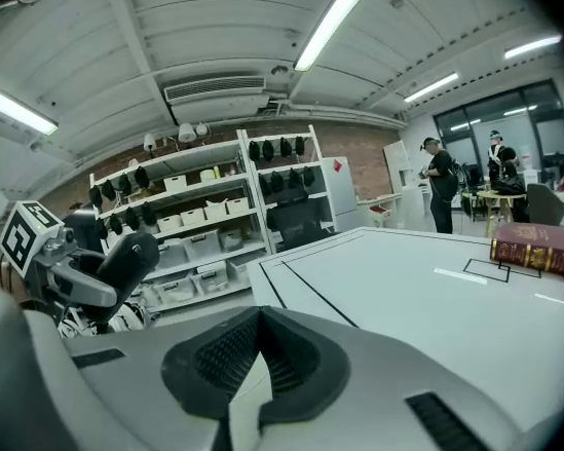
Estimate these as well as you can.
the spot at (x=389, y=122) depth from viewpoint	325.3 cm.
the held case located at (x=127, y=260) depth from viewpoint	12.3 cm.
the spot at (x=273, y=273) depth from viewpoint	44.8 cm.
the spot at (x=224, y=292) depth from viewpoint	164.8 cm.
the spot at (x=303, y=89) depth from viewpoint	227.4 cm.
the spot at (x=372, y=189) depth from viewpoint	336.7 cm.
